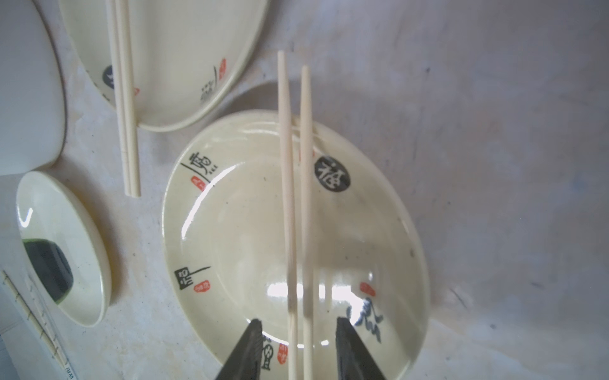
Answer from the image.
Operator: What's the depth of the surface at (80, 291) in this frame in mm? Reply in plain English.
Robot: The depth of the surface at (80, 291) is 238 mm.
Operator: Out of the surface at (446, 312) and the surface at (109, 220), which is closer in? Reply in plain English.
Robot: Comparing the surface at (446, 312) and the surface at (109, 220), the smaller distance from the camera belongs to the surface at (446, 312).
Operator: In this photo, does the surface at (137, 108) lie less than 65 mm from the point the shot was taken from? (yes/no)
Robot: no
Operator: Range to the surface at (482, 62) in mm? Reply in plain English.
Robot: The surface at (482, 62) appears at a camera distance of 71 mm.
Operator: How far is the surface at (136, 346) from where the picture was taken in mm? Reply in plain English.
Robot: In camera coordinates, the surface at (136, 346) has a depth of 226 mm.
